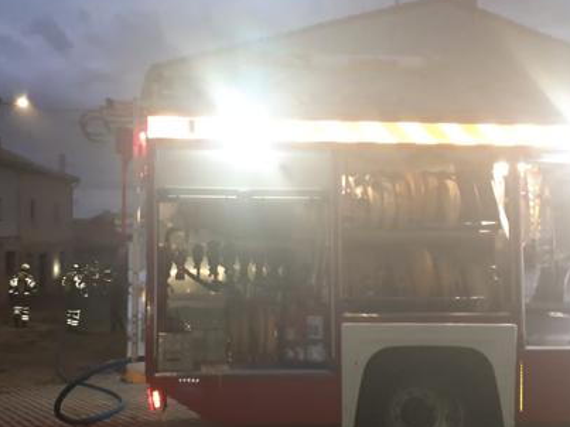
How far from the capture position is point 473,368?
5.58 m

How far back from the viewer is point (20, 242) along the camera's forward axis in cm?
2980

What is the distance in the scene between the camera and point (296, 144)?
5.56 m

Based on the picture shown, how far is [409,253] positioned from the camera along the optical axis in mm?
5824

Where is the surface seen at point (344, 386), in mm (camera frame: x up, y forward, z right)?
(-1262, 5443, 432)

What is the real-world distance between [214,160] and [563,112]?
2708 mm

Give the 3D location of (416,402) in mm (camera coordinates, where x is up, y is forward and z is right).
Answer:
(-1420, 5637, 988)

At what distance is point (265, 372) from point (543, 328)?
85.4 inches

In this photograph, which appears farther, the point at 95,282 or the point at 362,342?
the point at 95,282

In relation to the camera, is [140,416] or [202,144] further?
[140,416]

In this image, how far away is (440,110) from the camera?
5.76 meters

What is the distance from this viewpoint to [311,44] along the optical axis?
57.7 ft

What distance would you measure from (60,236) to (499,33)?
77.0 feet

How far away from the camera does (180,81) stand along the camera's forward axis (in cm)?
590

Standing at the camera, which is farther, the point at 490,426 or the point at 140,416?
the point at 140,416

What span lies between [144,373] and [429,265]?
2.29 metres

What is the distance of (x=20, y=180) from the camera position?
29979mm

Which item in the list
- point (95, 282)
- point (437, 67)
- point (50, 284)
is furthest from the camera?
point (50, 284)

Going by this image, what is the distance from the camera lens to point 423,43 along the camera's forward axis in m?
18.7

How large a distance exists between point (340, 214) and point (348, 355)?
1047 millimetres

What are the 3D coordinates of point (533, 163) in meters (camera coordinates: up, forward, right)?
(0.39, 5.91, 1.93)

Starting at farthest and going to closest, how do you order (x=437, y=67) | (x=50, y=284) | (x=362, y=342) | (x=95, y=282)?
(x=50, y=284), (x=95, y=282), (x=437, y=67), (x=362, y=342)

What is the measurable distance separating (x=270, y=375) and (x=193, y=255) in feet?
3.75
